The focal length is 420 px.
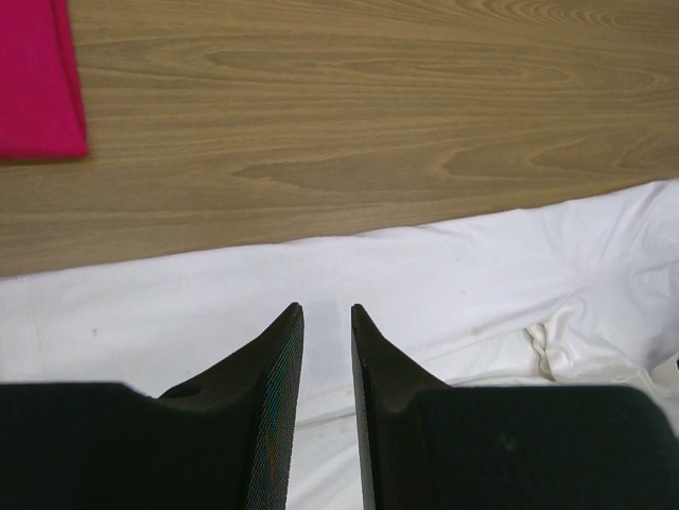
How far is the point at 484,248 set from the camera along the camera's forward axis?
38.1 centimetres

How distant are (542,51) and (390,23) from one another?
18.7 centimetres

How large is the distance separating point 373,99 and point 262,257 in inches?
6.87

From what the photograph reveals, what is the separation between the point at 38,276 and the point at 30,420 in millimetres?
282

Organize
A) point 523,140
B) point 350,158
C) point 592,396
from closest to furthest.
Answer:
point 592,396 → point 350,158 → point 523,140

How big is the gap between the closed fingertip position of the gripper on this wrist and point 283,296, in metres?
0.164

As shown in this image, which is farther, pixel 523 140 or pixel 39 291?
pixel 523 140

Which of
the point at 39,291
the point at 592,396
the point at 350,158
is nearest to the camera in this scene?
the point at 592,396

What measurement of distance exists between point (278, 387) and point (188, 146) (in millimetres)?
258

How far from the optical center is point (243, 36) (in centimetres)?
33.1

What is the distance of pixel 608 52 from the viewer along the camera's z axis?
0.491 meters

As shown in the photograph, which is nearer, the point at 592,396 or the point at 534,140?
the point at 592,396

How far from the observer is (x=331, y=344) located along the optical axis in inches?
12.50

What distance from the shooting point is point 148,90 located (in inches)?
11.77

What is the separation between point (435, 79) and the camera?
393mm

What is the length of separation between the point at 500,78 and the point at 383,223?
21.3 cm

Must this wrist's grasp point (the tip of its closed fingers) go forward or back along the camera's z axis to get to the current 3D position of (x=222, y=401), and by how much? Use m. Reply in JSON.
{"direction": "back", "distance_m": 0.084}

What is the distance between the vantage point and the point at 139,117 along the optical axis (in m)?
0.294

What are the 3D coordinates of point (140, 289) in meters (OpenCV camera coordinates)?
(-0.135, 0.020, 0.276)

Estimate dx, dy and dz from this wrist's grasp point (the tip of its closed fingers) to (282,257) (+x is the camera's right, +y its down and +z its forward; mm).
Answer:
(-38, -21, 163)

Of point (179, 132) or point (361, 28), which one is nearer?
point (179, 132)

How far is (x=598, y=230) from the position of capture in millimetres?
440

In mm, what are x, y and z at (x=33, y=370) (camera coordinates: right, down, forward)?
(-188, 67, 250)

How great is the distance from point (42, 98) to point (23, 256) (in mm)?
100

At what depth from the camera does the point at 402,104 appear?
375 millimetres

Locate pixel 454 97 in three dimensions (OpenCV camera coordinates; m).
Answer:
(0.108, -0.157, 0.398)

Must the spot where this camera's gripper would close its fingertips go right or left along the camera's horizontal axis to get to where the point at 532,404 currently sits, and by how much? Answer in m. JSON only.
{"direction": "right", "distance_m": 0.021}
